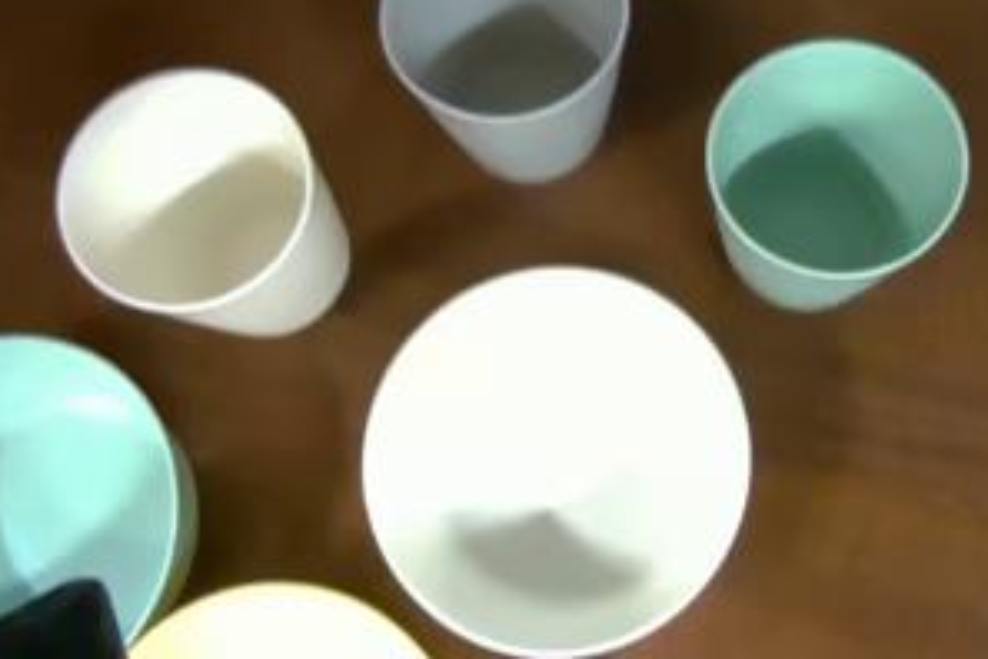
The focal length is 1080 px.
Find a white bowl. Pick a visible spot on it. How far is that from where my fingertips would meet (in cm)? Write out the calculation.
Where the fingertips would meet: pixel (644, 635), depth ≈ 9.5 cm
White bowl: pixel (560, 417), depth ≈ 38.2 cm
Forward = object depth - fingertip depth = 38.2 - 9.5 = 28.7 cm
Right of the fingertips ≈ -3.2 cm
Down from the fingertips ≈ 2.4 cm
Straight-line distance = √(forward² + right² + down²) = √(28.7² + (-3.2)² + 2.4²) = 29.0 cm
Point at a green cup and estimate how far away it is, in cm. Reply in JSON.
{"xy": [839, 148], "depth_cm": 38.9}
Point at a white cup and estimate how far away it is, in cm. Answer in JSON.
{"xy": [204, 234], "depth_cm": 37.9}
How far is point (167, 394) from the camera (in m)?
0.390
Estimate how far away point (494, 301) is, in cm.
35.5
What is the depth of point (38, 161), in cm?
41.6
